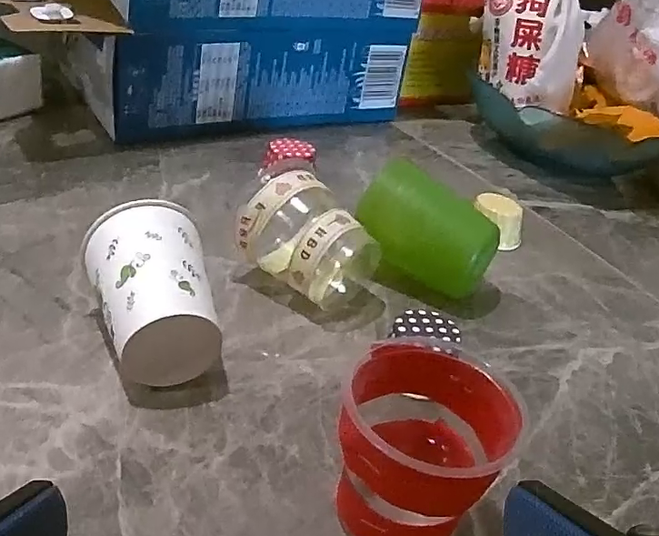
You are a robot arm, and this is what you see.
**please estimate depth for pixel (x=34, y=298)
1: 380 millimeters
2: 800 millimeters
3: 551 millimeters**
1: 380 millimeters

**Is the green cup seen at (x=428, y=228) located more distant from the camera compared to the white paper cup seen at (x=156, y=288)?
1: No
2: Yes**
2: Yes

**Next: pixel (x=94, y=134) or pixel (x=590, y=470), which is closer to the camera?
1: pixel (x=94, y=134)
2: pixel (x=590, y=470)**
2: pixel (x=590, y=470)

